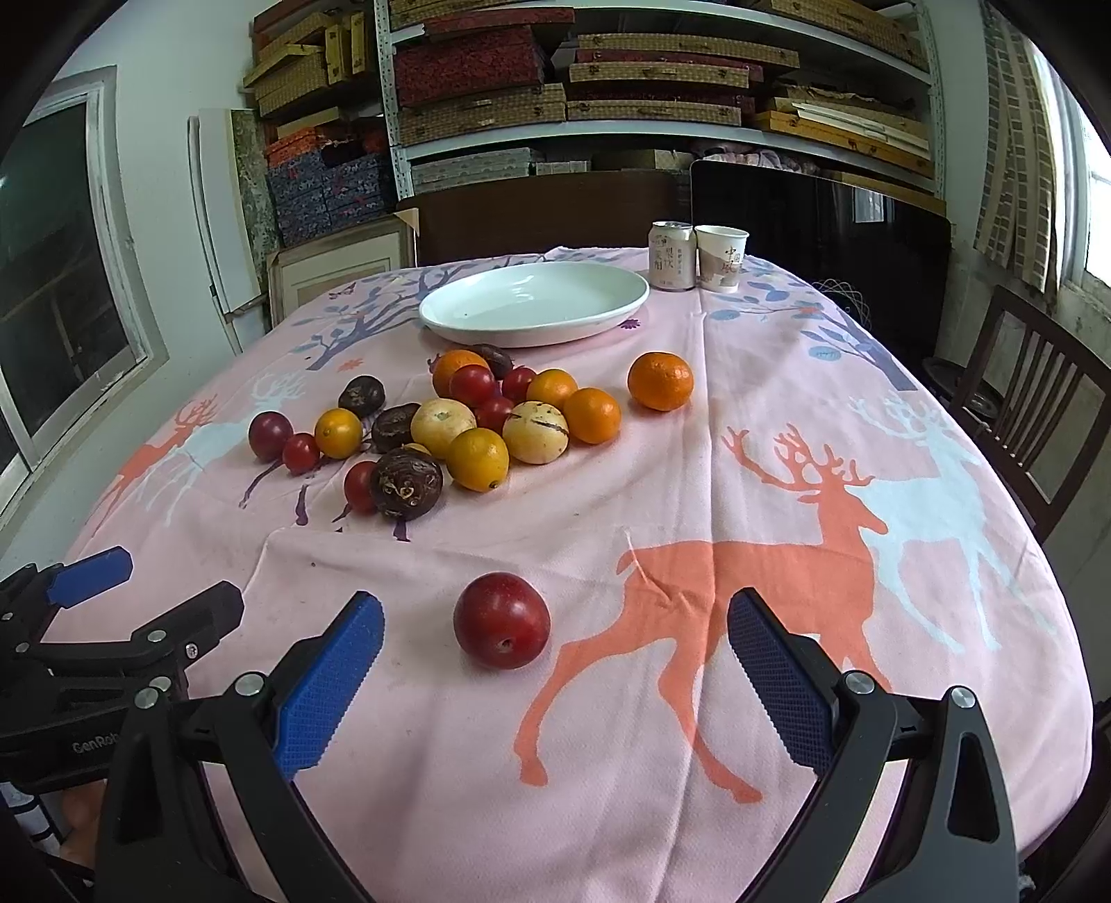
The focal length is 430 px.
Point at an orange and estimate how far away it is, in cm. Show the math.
Position in the image: (661, 380)
Endpoints: (627, 381), (693, 381)
Size in the image = 693 - 627 = 66 px
Physical size ≈ 4.6 cm
Depth = focal length × physical size / size in the image = 430 × 4.6 / 66 = 30.0 cm
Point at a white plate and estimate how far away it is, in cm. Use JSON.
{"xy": [526, 305], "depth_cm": 48.0}
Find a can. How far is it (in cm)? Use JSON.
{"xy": [673, 258], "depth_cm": 48.2}
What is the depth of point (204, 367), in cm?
106.3
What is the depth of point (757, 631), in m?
0.091
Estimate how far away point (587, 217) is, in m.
1.117
